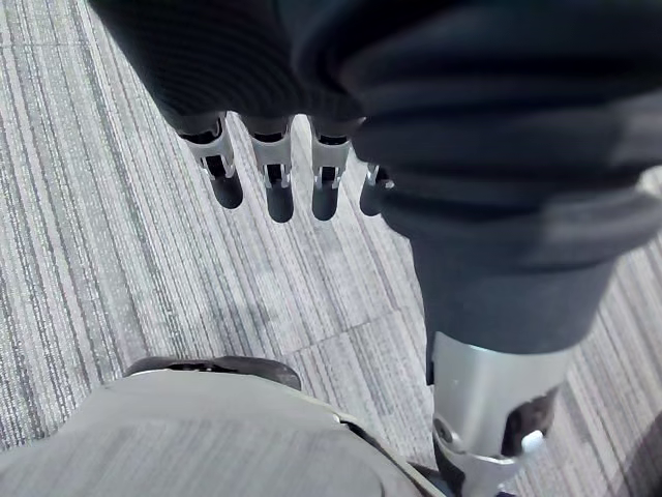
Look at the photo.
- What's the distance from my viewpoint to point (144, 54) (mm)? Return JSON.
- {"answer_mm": 64}
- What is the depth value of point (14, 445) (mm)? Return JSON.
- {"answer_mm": 282}
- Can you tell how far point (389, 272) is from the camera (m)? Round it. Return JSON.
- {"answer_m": 0.46}
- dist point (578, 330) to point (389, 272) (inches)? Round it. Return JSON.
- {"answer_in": 16}
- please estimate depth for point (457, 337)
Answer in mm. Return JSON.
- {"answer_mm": 70}
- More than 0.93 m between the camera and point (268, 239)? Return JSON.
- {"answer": false}
